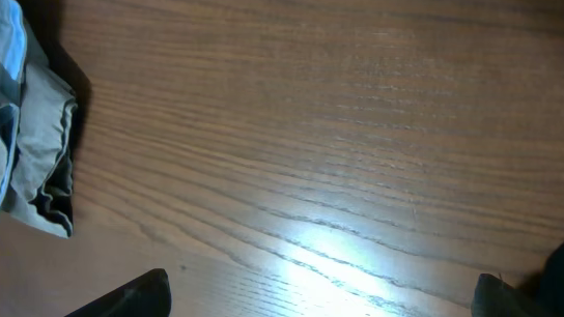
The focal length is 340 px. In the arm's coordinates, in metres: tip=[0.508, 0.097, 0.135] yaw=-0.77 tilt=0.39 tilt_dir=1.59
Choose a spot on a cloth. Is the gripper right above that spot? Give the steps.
Cloth: pixel (35, 105)
Going straight down, the gripper lands at: (381, 195)
Error right in the image ≈ -0.287 m
Error up in the image ≈ 0.062 m
Image right, in the arm's axes = (cos(yaw), sin(yaw)) = (cos(-0.77), sin(-0.77)) = (0.718, -0.696)
Image up, in the arm's axes = (-sin(yaw), cos(yaw)) = (0.696, 0.718)
Move = error right × image right + error up × image up = -0.287 × (0.718, -0.696) + 0.062 × (0.696, 0.718) = (-0.163, 0.244) m
Goal = tip + move = (0.508, 0.097) + (-0.163, 0.244) = (0.345, 0.341) m
Length of the move = √((-0.163)² + 0.244²) = 0.293 m
Lined up (within 0.02 m)? 0.293 ≥ 0.02, so no
